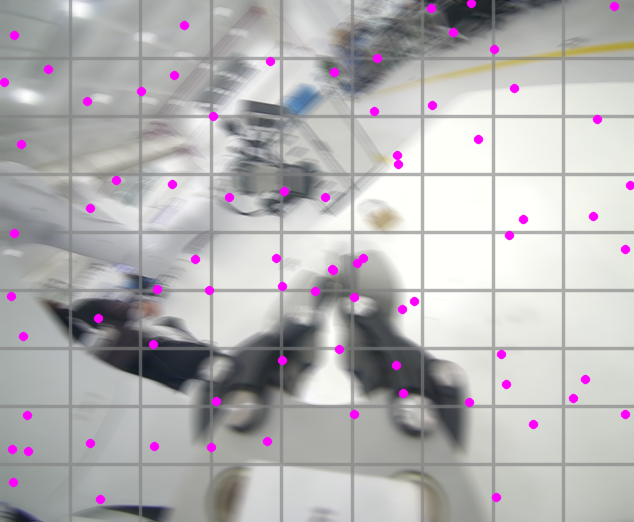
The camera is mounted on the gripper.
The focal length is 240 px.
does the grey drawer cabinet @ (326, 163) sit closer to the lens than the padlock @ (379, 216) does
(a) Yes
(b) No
b
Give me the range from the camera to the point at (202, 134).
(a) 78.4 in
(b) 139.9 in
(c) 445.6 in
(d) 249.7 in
d
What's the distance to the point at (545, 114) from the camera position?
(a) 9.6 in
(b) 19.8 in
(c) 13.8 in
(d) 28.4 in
c
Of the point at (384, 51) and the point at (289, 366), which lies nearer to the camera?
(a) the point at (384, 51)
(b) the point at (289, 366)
b
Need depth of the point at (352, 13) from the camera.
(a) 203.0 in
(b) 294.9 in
a
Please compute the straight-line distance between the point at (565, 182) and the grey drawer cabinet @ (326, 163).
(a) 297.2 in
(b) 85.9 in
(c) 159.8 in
b
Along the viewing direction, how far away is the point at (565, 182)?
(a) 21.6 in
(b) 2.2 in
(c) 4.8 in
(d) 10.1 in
d
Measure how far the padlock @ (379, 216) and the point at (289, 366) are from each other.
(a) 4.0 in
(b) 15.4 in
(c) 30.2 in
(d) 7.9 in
b
